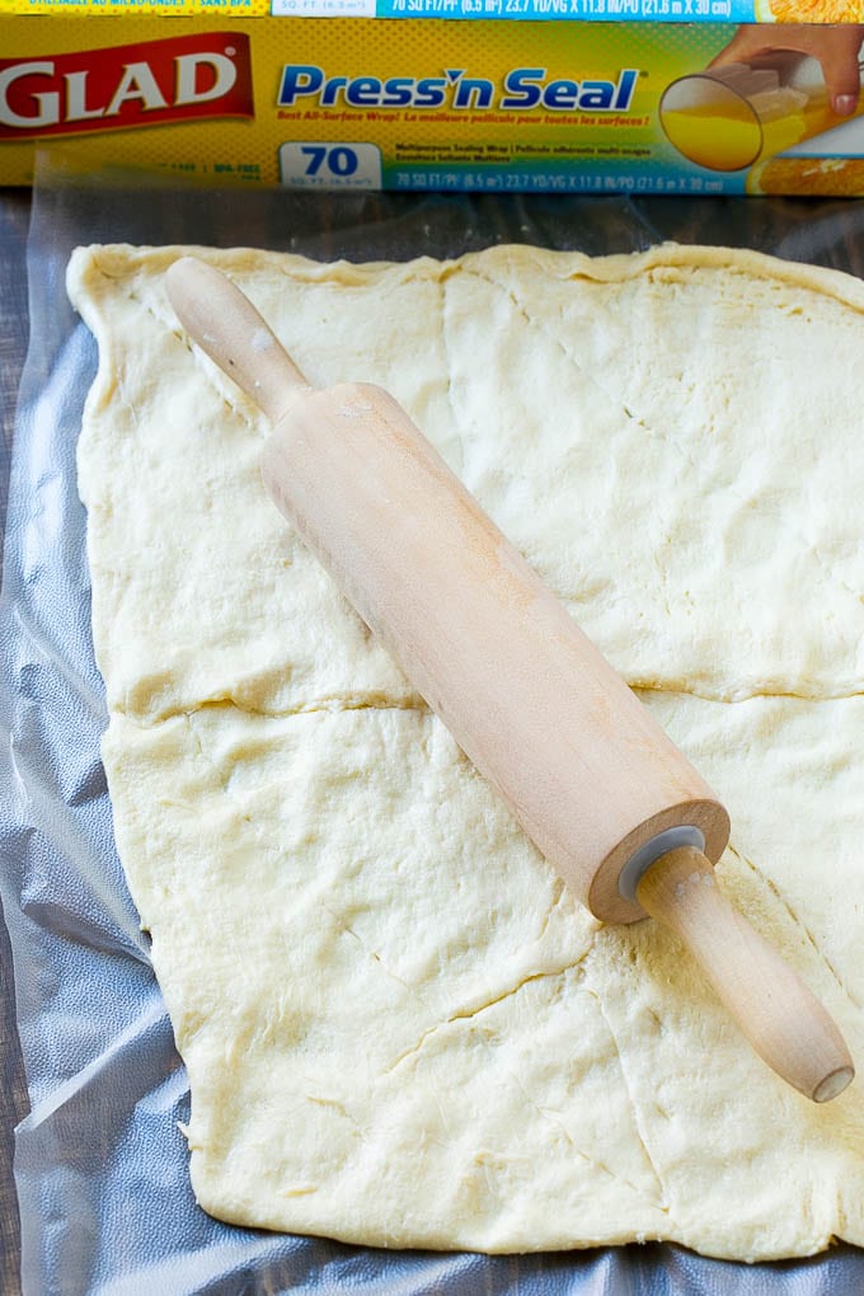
Measured from the camera, the farther of the rolling pin end cap and the spot at (732, 374) is the spot at (732, 374).
In the depth comparison of the spot at (407, 324) and the rolling pin handle @ (747, 976), the closer one is the rolling pin handle @ (747, 976).
Between the spot at (534, 380) and the rolling pin @ (510, 671), the lens is nearest to the rolling pin @ (510, 671).
By my estimate, the spot at (182, 942) is 68.1 cm from the camera.
In the real scene, the spot at (732, 374) and the rolling pin @ (510, 671) are separated by 20.4 cm, point to point.
